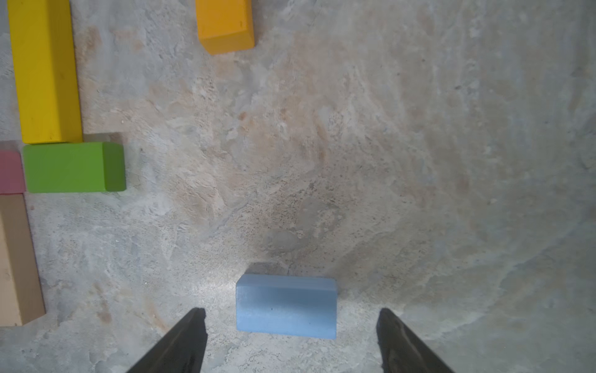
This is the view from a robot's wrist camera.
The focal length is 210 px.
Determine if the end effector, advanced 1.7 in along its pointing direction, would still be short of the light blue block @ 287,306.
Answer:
No.
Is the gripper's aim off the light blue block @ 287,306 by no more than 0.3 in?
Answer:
No.
